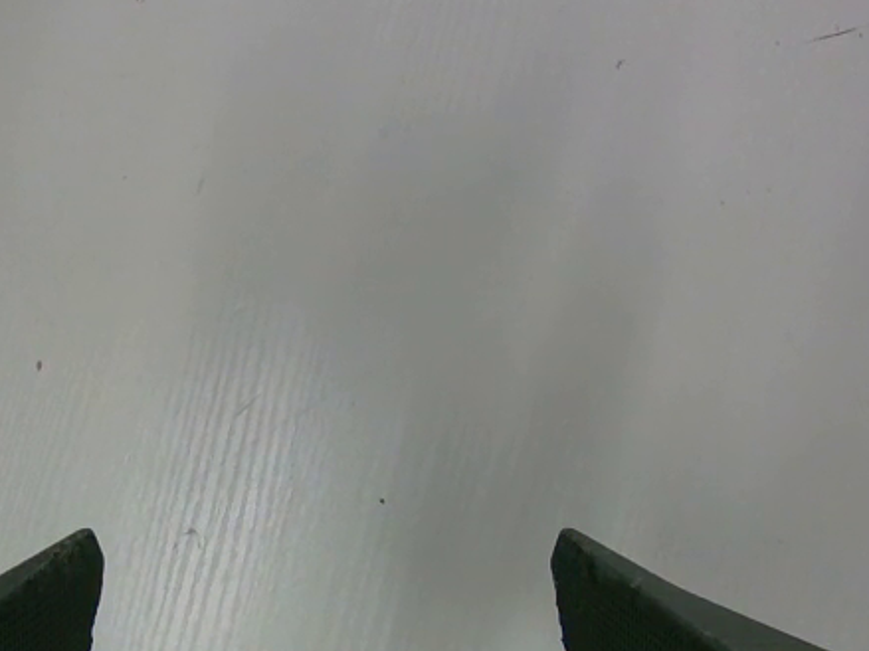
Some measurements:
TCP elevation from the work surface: 11 centimeters
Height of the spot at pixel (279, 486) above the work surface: 0 centimeters
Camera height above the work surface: 25 centimeters
